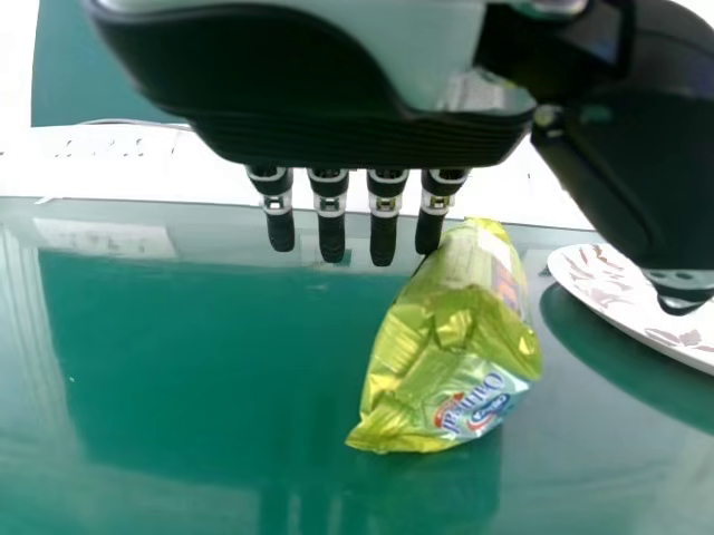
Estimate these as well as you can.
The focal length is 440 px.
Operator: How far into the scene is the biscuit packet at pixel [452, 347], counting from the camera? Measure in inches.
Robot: Around 4.6 inches.
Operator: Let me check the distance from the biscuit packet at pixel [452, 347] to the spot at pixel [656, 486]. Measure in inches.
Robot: Around 3.6 inches.
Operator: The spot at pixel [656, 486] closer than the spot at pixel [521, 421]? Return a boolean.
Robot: True
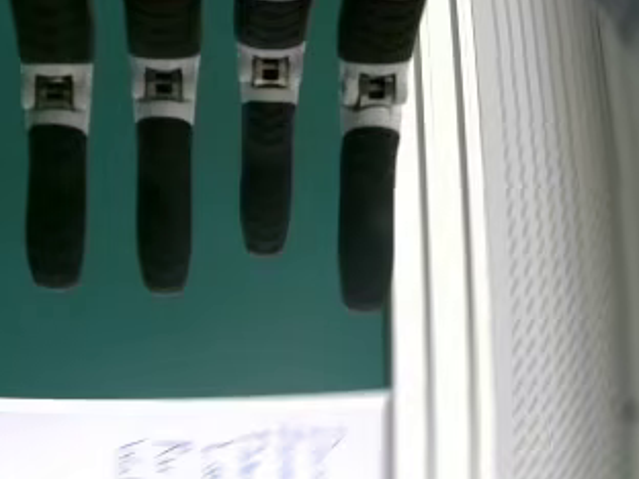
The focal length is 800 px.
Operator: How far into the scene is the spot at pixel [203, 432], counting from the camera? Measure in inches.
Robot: Around 25.9 inches.
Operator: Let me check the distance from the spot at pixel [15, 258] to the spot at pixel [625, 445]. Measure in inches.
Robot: Around 28.4 inches.
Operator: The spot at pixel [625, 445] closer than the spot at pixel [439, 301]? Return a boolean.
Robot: False
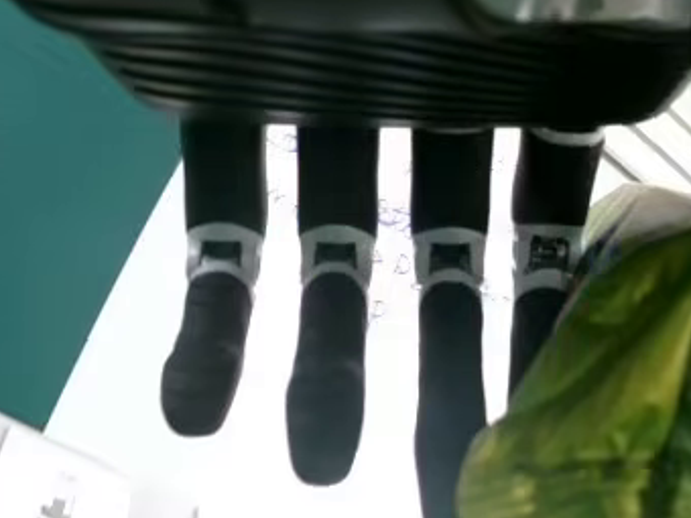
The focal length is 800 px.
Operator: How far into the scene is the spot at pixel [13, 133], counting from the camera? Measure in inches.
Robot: Around 18.7 inches.
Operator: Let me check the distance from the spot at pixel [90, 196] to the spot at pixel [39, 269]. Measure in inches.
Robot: Around 2.3 inches.
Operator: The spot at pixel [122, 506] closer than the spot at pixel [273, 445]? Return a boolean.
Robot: True
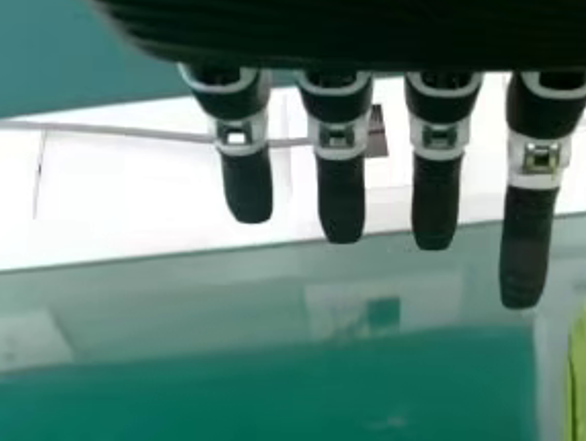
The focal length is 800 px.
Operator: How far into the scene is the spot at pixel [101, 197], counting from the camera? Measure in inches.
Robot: Around 19.2 inches.
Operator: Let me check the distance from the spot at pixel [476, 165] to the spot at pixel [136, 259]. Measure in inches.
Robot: Around 8.3 inches.
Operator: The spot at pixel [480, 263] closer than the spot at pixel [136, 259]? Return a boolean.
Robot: True
